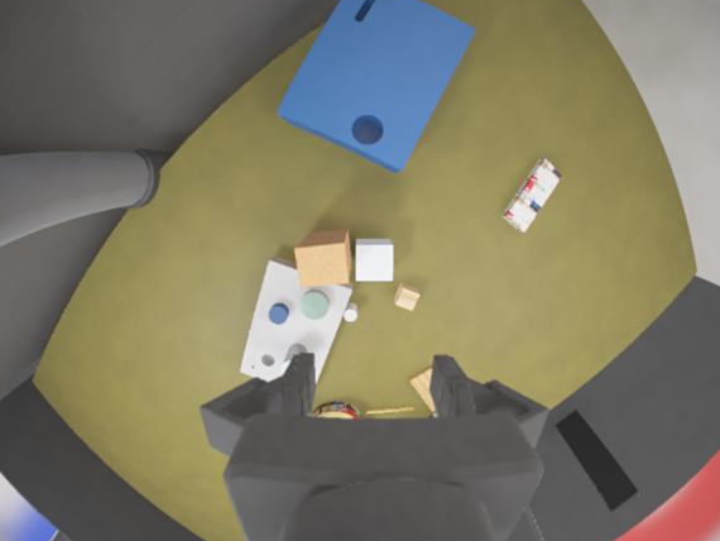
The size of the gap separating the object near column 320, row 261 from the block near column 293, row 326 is 7 millimetres.
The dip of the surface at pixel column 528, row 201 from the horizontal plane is 0°.
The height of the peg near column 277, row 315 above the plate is 14 millimetres.
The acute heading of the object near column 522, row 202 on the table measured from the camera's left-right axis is 56°.
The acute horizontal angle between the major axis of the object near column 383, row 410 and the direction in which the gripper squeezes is 6°.
